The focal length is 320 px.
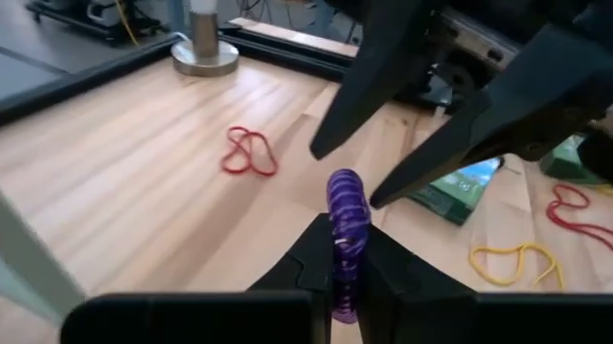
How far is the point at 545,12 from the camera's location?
0.112m

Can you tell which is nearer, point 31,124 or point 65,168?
point 65,168

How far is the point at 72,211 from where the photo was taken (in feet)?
0.871

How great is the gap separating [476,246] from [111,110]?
1.382 ft

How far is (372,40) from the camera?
122 millimetres

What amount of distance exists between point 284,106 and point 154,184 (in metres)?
0.201

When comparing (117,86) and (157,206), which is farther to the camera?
(117,86)

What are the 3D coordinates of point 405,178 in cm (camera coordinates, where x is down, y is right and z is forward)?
(0.2, 3.4, 10.9)

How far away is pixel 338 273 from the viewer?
86 millimetres

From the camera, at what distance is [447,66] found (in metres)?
0.151

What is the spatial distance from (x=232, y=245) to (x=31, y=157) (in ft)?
0.734

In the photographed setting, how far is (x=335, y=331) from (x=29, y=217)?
253mm

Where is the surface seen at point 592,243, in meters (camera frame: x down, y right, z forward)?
(0.068, 0.271, 0.298)

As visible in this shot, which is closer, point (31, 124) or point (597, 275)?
point (597, 275)

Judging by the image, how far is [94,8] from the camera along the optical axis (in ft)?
7.767

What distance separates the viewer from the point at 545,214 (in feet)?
1.057

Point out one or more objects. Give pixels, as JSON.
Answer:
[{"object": "purple coil band", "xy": [345, 217]}]

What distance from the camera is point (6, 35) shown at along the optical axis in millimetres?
2394
